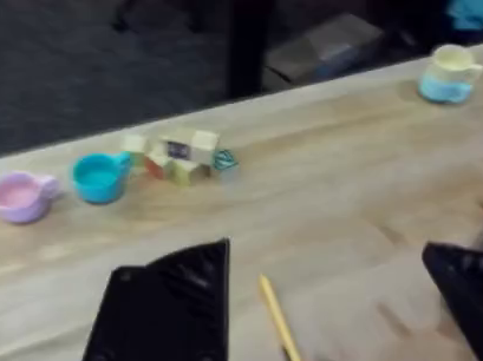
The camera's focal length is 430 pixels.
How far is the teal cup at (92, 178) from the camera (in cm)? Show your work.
Physical span ≈ 6.3 cm
Endpoints: (73, 179), (126, 177)
Span in the image = sqrt((126 - 73)^2 + (179 - 177)^2) = 53 px
Distance = focal length * physical span / span in the image = 430 * 6.3 / 53 = 51.1 cm
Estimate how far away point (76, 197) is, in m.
0.545
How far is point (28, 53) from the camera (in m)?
2.119
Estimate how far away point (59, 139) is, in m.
1.786
